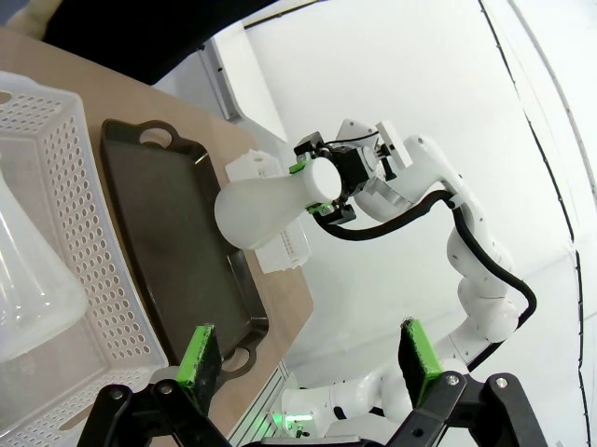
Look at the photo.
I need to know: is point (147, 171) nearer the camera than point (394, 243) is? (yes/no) Yes
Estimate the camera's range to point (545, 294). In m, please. 1.4
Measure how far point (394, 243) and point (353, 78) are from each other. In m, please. 0.8
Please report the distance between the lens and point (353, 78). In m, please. 1.5
